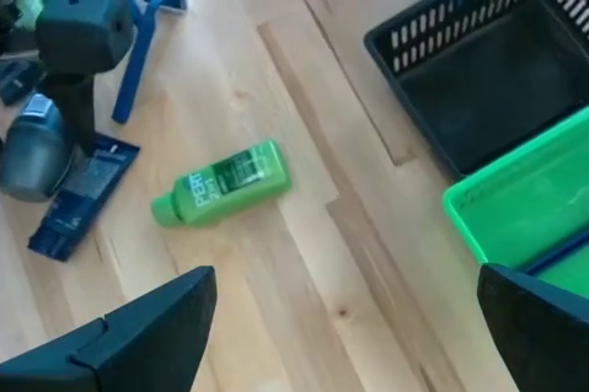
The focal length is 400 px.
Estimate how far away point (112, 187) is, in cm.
30.8
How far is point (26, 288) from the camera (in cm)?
31.3
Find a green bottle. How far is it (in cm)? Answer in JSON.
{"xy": [242, 180], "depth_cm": 27.2}
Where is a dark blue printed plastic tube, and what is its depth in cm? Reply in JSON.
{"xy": [90, 184], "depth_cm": 30.1}
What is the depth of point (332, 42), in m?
0.31
